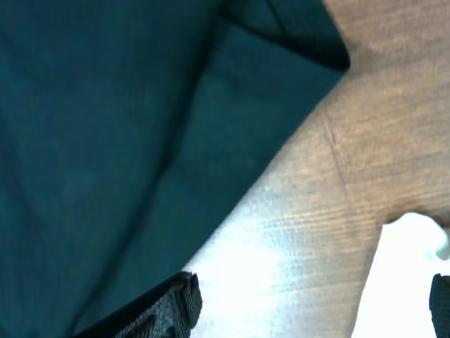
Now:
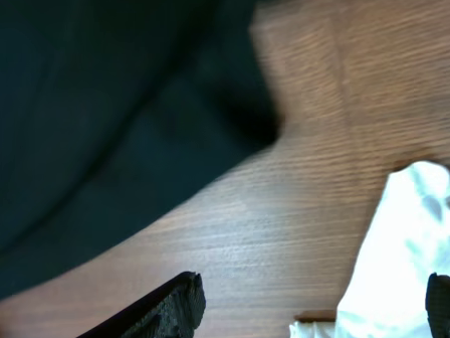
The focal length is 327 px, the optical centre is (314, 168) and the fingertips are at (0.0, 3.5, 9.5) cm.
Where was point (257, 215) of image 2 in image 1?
[263, 268]
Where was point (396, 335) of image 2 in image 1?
out of view
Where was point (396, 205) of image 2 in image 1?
[391, 254]
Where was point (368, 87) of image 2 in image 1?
[357, 150]
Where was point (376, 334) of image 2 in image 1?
out of view
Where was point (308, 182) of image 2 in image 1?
[309, 236]
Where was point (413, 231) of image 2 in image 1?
[409, 279]
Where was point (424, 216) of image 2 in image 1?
[418, 264]
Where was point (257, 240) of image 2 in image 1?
[265, 292]
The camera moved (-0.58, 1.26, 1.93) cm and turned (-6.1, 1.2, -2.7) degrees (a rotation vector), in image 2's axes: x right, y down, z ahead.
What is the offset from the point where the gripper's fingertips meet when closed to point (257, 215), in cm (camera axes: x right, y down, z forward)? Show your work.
In image 1: (263, 268)
Lens distortion: small
Without the rotation = (263, 268) rotated by (6.1, -1.2, 2.7) degrees = (254, 229)
Disparity in y = 229 − 215 = 14 px
Pixels from centre = 229 − 168 = 61 px
Depth = (focal length × move down − pixels from centre × move ahead) ÷ disparity = (327 × 1.26 − 61 × 1.93) ÷ 14 = (412.02 − 117.73) ÷ 14 = 294.29 ÷ 14 = 21.0 cm
Right of the camera = (x − centre x) × depth ÷ focal length = (257 − 314) × 21.0 ÷ 327 = -3.7 cm
Down from the camera = (y − centre y) × depth ÷ focal length = (215 − 168) × 21.0 ÷ 327 = 3.0 cm
Offset = (right, down, depth) − fingertips = (-3.7, 3.0, 21.0) − (0.0, 3.5, 9.5) = (-3.7, -0.5, 11.5) cm
Is that point where the fingertips would close? no
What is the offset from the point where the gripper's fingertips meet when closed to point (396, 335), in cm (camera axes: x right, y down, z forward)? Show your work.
In image 1: out of view, so can't triangulate
Estimated depth ≈ 23.3 cm
Right of the camera = (x − centre x) × depth ÷ focal length = (396 − 314) × 23.3 ÷ 327 = 5.8 cm
Down from the camera = (y − centre y) × depth ÷ focal length = (335 − 168) × 23.3 ÷ 327 = 11.9 cm
Offset = (right, down, depth) − fingertips = (5.8, 11.9, 23.3) − (0.0, 3.5, 9.5) = (5.8, 8.4, 13.8) cm
Is that point where the fingertips would close? no
